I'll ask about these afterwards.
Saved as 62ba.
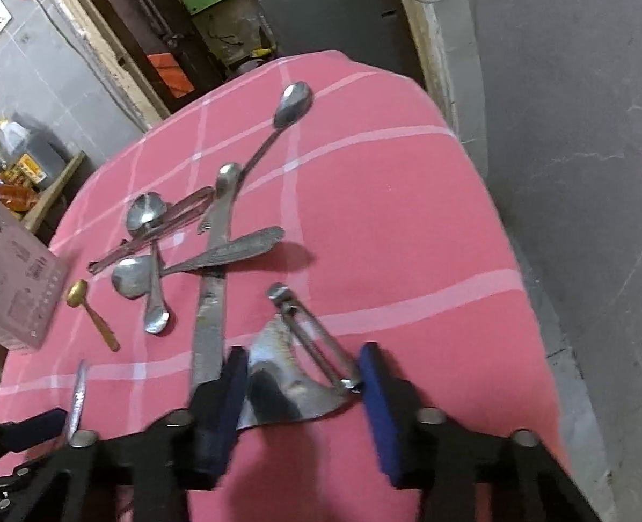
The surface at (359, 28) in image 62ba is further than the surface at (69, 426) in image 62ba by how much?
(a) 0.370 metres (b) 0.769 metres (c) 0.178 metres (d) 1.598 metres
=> b
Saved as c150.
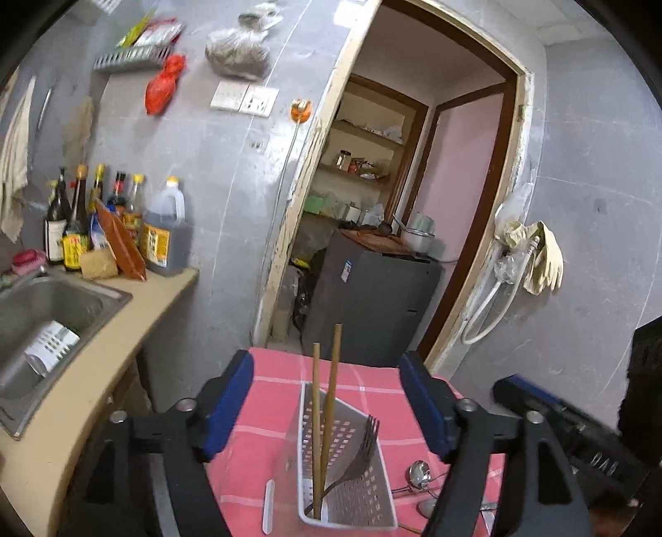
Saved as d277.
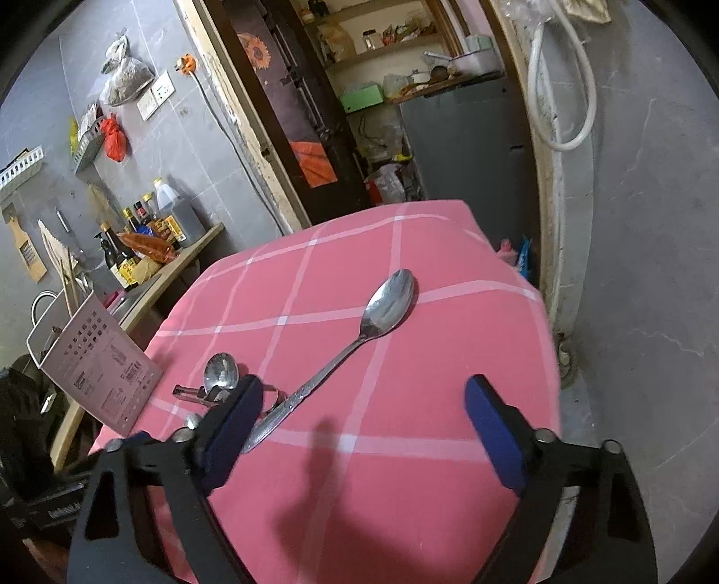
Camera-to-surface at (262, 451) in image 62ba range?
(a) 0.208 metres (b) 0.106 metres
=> b
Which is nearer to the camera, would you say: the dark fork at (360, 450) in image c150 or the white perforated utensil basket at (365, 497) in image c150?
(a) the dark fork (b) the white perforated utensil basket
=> b
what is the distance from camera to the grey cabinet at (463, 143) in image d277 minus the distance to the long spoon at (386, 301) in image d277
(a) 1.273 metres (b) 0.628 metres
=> b
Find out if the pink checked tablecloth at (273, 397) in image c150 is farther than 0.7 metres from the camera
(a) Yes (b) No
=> b
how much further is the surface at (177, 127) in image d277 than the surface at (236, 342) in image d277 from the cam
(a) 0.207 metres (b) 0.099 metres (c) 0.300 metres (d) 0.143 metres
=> c
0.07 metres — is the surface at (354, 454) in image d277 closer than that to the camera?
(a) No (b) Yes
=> a
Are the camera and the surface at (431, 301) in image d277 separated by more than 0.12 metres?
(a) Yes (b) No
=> a
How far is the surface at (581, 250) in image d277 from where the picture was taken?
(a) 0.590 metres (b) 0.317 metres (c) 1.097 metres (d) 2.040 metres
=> a
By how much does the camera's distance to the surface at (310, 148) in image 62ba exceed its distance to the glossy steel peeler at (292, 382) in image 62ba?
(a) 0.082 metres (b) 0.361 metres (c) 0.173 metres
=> a
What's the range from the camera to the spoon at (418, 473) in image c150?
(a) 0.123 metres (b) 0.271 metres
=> b
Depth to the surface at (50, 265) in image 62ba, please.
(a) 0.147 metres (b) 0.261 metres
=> b
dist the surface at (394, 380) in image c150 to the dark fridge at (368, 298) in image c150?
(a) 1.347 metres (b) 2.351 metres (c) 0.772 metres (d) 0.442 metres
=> c
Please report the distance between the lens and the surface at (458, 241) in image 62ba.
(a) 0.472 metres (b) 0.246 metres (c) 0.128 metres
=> c
